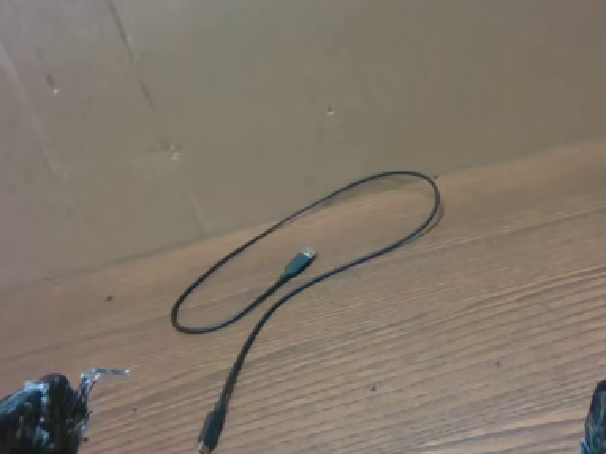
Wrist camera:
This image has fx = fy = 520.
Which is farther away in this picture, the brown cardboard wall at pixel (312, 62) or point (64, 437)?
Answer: The brown cardboard wall at pixel (312, 62).
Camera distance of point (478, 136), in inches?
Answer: I'd say 23.6 inches.
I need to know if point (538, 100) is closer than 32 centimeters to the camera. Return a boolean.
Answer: false
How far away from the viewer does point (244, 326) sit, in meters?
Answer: Close to 0.462 meters.
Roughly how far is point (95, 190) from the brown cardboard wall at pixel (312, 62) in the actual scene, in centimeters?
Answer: Just about 30.8 centimeters.
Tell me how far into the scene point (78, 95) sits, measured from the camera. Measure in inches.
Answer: I'd estimate 23.6 inches.
